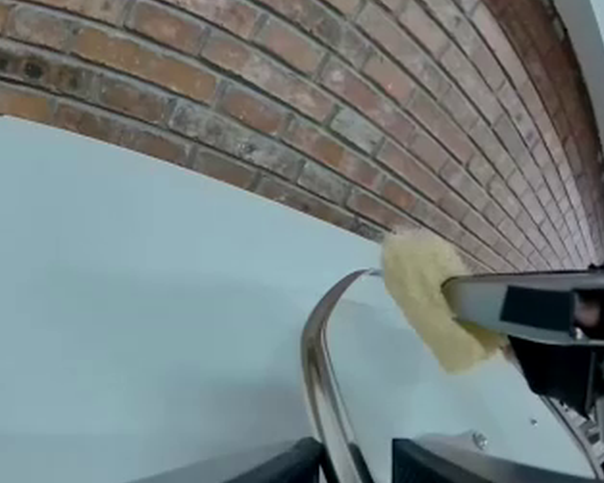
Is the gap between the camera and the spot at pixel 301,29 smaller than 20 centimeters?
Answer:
No
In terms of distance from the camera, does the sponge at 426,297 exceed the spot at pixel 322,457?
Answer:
Yes
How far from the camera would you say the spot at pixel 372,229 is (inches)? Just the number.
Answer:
28.1
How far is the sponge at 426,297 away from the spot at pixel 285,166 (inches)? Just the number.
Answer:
18.0
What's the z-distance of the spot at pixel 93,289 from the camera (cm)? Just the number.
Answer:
17.1
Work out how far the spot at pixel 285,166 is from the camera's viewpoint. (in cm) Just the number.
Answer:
56.7
